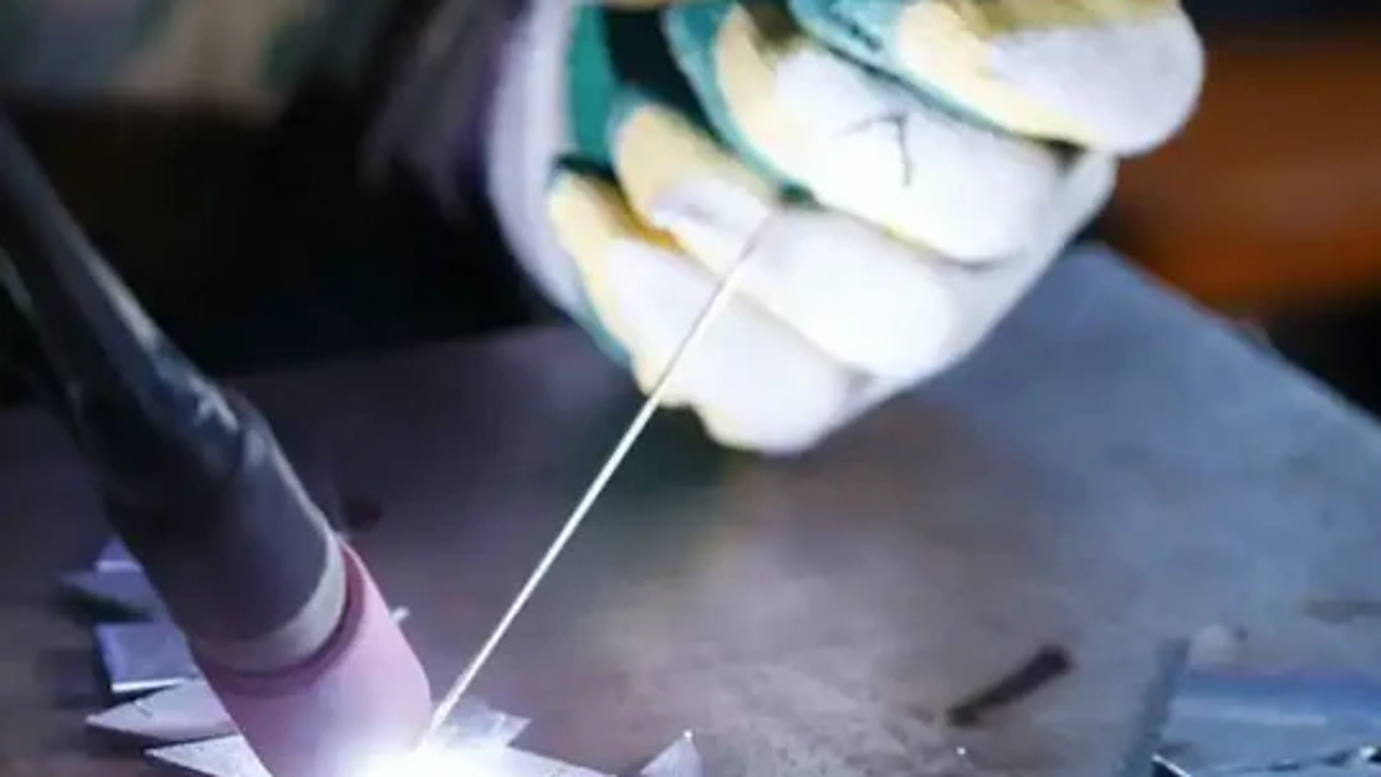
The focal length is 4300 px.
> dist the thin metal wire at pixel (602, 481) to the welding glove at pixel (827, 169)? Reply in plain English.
distance from the thin metal wire at pixel (602, 481) to the welding glove at pixel (827, 169) is roughly 6.4 cm
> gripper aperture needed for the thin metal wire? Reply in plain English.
For the thin metal wire, the width is 0.2 cm.
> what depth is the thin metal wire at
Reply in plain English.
In camera coordinates, the thin metal wire has a depth of 67.8 cm.
